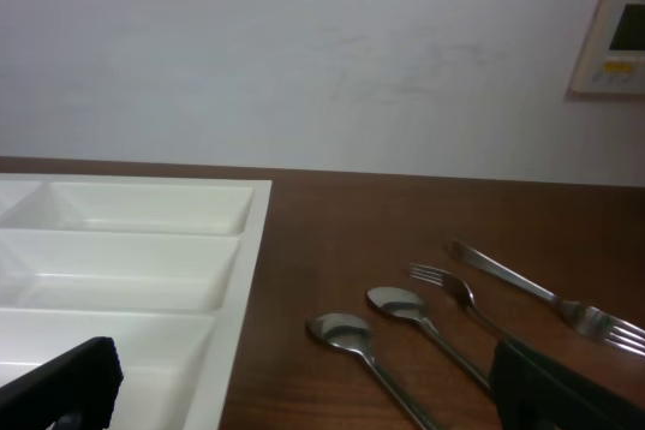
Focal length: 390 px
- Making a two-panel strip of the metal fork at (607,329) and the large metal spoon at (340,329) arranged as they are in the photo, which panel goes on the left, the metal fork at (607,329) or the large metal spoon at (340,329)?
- The large metal spoon
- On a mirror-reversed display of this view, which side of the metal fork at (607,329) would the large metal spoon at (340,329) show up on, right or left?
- Right
